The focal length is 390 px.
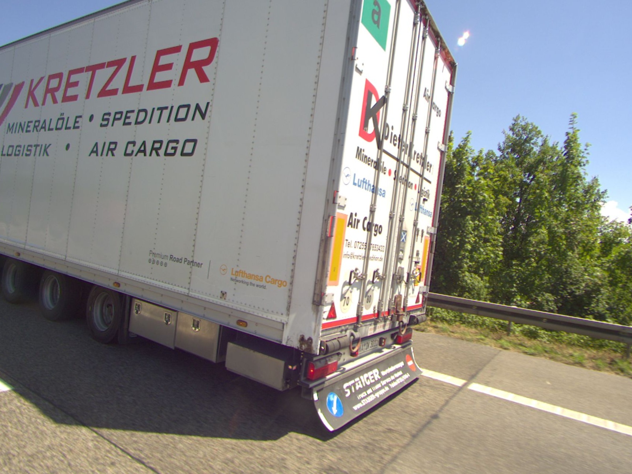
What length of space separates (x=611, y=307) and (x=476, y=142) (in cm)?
975

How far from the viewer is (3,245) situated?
6.15m

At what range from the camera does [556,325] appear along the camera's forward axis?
24.0 ft

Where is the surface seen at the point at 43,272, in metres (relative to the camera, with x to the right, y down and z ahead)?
(-3.87, 0.49, 5.68)

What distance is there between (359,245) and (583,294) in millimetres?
9715

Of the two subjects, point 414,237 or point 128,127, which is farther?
point 128,127

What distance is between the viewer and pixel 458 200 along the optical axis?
276 cm

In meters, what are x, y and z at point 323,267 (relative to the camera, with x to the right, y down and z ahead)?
(0.06, 0.22, 2.96)

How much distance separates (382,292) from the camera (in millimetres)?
2674

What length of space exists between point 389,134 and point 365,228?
0.66 metres

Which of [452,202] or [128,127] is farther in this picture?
[128,127]

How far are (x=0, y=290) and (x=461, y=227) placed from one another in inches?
309

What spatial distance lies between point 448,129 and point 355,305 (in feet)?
4.32

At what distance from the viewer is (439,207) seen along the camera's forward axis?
8.23 ft

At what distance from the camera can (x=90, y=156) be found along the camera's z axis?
4.92 metres

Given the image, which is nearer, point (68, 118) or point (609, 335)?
point (68, 118)

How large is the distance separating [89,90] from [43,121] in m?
1.20

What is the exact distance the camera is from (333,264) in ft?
9.59

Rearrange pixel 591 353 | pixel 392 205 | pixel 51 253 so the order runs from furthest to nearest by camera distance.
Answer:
pixel 591 353 → pixel 51 253 → pixel 392 205

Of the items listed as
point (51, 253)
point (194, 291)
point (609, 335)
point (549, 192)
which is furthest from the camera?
point (549, 192)

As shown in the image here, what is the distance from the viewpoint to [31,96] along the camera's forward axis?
5932 mm

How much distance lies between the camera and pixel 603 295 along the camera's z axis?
31.5ft

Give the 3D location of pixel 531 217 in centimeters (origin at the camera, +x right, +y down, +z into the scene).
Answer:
(887, -75, 1574)
